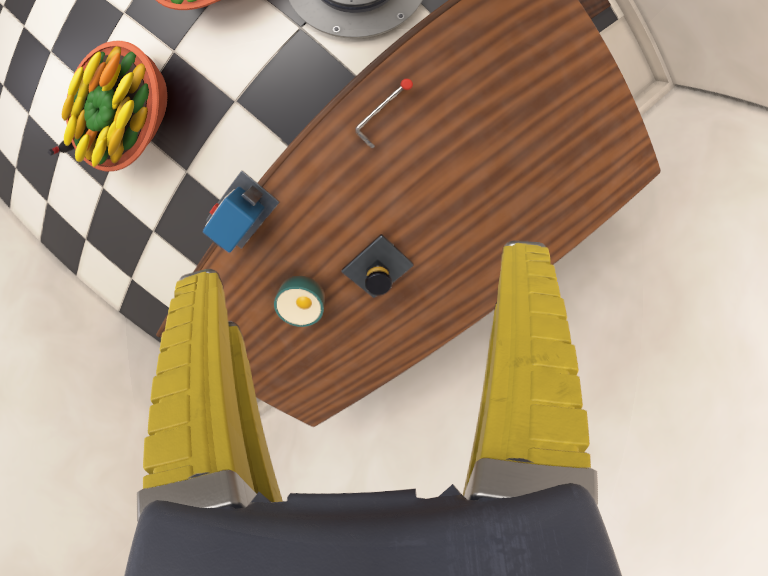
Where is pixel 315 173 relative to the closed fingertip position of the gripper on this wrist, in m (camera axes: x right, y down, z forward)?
(-0.117, -0.216, 0.433)

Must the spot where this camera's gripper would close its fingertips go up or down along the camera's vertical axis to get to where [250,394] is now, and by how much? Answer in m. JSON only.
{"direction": "down", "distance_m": 0.038}

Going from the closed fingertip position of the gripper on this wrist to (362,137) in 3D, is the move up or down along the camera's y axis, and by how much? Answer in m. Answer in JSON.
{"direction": "up", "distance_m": 0.268}

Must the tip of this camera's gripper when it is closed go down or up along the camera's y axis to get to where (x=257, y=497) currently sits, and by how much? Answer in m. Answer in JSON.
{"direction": "down", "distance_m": 0.038}

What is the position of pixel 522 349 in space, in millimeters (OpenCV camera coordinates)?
(36, 16, 80)

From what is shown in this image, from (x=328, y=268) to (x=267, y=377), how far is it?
0.41m

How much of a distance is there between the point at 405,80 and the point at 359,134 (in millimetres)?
126

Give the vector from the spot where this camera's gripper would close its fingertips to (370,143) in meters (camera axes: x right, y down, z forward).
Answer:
(-0.014, -0.259, 0.401)

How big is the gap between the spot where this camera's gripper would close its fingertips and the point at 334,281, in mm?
577

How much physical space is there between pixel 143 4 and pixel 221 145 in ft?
2.74

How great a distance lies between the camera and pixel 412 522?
4.4cm

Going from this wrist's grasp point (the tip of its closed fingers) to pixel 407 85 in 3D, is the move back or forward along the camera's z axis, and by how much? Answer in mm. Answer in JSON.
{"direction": "forward", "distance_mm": 325}

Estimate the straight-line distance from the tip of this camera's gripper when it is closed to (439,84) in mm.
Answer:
513

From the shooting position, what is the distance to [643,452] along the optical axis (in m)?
0.51

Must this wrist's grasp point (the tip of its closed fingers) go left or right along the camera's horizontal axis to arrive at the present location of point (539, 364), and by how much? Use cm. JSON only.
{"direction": "right", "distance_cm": 4.9}

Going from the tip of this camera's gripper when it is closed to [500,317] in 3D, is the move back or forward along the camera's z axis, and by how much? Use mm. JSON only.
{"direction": "back", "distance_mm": 53}

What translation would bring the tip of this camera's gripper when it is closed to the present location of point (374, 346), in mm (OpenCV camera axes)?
(-14, 146, 683)

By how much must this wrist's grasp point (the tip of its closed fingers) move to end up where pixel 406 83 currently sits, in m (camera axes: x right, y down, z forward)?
(0.047, -0.339, 0.323)

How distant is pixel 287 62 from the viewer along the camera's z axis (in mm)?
1045

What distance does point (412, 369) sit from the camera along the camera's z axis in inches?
51.36
